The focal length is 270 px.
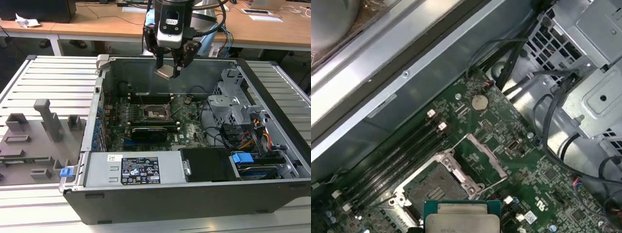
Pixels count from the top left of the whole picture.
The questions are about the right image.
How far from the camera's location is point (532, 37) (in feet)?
1.070

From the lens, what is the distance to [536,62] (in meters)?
0.361

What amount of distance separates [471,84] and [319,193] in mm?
228

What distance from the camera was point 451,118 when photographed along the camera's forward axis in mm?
335

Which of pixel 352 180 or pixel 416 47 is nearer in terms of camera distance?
pixel 416 47

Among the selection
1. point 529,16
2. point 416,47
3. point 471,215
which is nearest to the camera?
point 471,215

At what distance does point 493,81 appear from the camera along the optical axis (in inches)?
12.86

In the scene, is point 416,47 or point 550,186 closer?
point 416,47

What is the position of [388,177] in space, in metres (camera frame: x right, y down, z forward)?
(-0.095, 0.074, 0.319)

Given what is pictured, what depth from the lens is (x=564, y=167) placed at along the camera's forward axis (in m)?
0.325

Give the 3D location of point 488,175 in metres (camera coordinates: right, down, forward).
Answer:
(0.026, 0.072, 0.327)

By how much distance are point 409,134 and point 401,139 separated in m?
0.011

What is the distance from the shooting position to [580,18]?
10.75 inches

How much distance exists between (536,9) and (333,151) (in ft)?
0.842

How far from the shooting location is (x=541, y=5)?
295 millimetres

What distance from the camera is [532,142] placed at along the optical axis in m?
0.336

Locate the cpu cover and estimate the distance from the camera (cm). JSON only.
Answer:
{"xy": [487, 153], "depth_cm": 32.9}

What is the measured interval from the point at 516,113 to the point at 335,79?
0.796 feet
